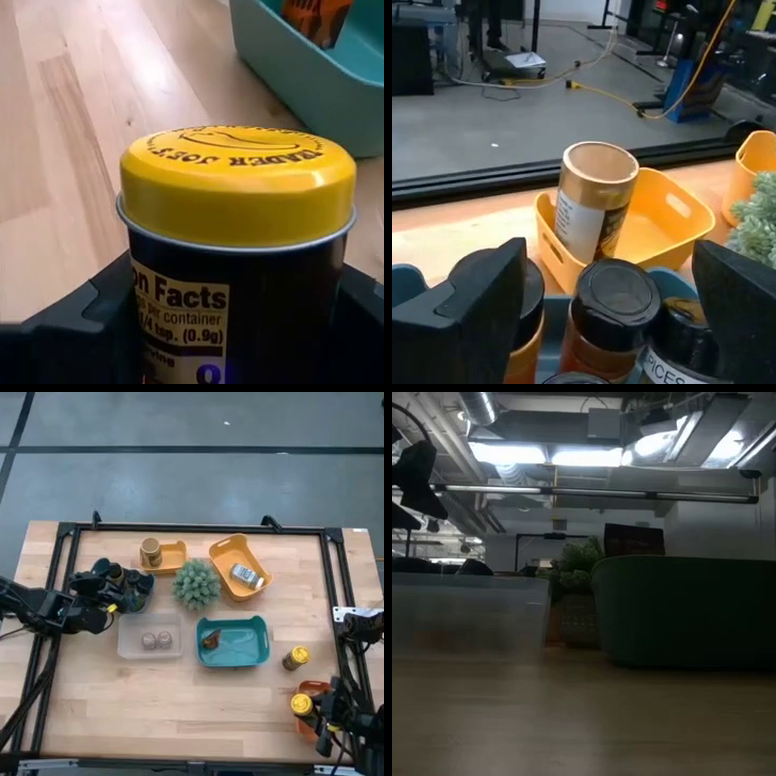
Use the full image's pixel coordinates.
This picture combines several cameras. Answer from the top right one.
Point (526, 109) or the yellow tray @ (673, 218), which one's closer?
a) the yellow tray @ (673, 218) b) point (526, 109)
a) the yellow tray @ (673, 218)
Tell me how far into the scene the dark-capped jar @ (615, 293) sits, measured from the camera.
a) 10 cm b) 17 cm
b) 17 cm
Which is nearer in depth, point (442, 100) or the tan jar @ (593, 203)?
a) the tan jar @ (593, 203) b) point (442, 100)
a) the tan jar @ (593, 203)
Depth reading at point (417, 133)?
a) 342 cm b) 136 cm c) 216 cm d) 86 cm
c) 216 cm
